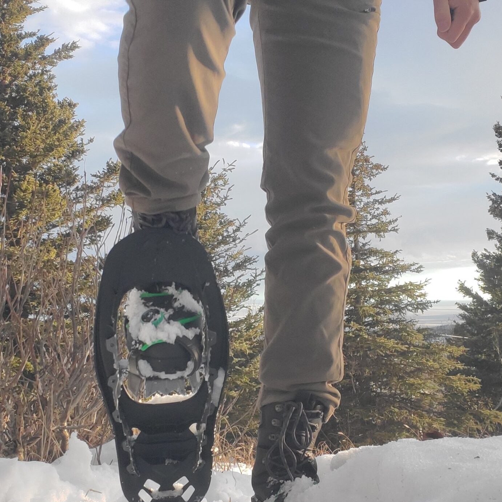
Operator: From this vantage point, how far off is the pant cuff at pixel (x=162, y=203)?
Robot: approximately 1.32 m
